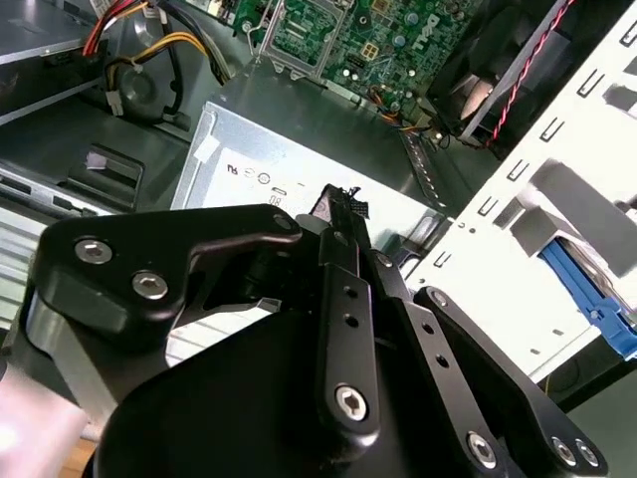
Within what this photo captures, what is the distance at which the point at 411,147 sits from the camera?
0.299 metres

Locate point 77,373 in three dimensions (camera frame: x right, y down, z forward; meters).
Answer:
(-0.042, 0.024, 0.068)

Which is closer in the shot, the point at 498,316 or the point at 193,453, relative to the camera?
the point at 193,453

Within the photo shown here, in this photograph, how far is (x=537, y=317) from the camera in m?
0.466

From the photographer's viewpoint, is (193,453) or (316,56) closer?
(193,453)

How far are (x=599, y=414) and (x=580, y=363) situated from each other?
0.750 feet

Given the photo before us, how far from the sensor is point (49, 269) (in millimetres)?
66

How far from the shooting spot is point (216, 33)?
1.002 ft

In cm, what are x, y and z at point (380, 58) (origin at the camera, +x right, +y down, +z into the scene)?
(4.9, -13.7, 30.1)

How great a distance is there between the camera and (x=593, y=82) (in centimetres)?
16.2

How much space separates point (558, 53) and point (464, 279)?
1.002 feet

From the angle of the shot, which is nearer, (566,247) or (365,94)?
(365,94)

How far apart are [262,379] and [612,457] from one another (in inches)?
79.82

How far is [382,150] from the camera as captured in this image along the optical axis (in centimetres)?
25.8

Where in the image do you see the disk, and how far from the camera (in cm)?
[597, 303], 29.3 cm

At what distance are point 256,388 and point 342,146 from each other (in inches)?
7.00

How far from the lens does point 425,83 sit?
31.0cm

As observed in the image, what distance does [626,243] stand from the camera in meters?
0.259
